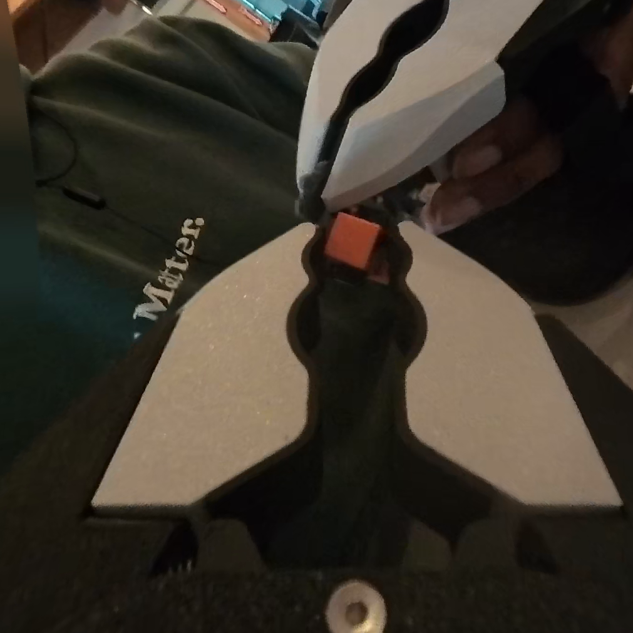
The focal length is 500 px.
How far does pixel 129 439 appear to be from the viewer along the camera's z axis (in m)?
0.076

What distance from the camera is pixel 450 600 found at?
53 millimetres

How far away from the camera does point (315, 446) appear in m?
0.077

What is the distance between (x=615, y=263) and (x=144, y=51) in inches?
13.14

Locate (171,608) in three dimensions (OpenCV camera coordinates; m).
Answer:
(-0.014, 0.028, 0.055)

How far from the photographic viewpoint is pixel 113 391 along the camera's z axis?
0.273 ft

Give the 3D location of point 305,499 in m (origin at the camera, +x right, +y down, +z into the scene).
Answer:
(-0.001, 0.027, 0.081)

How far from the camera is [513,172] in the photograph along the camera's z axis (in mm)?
152

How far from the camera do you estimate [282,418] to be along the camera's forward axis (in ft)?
0.253

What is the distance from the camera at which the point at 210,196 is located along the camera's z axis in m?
0.310

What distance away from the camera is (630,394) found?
0.249ft

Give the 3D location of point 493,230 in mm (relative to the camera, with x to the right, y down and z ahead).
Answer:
(111, -55, 302)

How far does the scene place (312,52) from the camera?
0.417m
